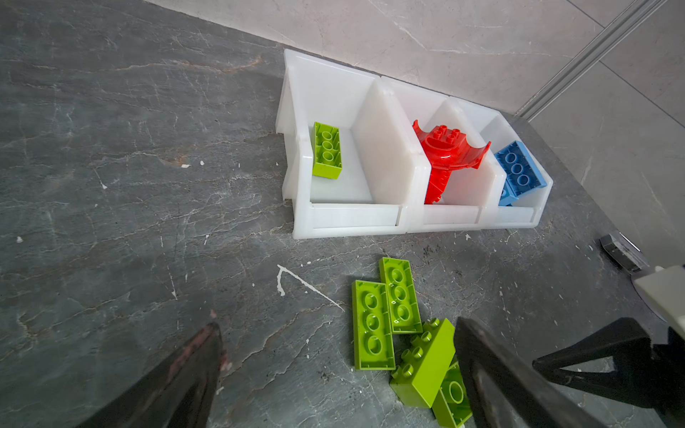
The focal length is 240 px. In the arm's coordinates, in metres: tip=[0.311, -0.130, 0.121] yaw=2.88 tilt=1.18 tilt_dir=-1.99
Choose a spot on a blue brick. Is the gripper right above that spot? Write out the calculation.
Blue brick: at (524, 177)
Where the gripper would land: (288, 375)
Gap right in the image ≈ 0.269 m
Gap up in the image ≈ 0.201 m
Image right, in the arm's axes = (cos(yaw), sin(yaw)) = (cos(2.88), sin(2.88)) = (-0.966, 0.259)
Image up, in the arm's axes = (-sin(yaw), cos(yaw)) = (-0.259, -0.966)
Move = gap right × image right + gap up × image up = 0.269 × (-0.966, 0.259) + 0.201 × (-0.259, -0.966) = (-0.312, -0.124) m
Target = tip + move = (0.311, -0.130) + (-0.312, -0.124) = (-0.001, -0.254) m
Distance to move = √((-0.312)² + (-0.124)²) = 0.336 m
Lined up (within 0.02 m)? 0.336 ≥ 0.02, so no
